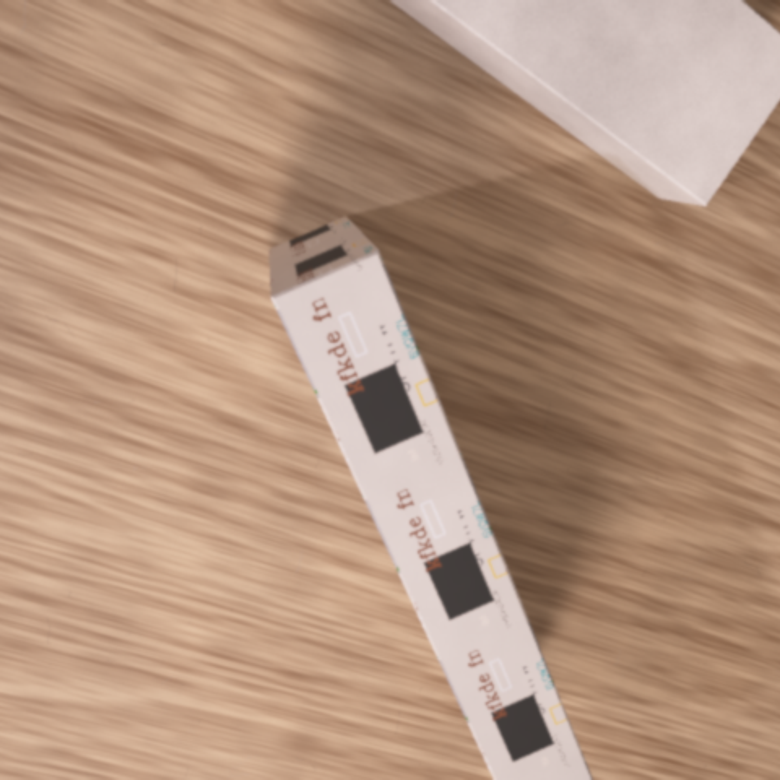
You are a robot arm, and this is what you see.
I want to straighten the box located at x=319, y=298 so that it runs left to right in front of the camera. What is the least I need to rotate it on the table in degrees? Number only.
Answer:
68
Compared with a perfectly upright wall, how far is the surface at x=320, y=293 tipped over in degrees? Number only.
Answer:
90
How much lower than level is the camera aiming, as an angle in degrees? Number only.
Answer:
71
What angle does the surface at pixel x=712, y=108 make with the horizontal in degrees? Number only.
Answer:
0
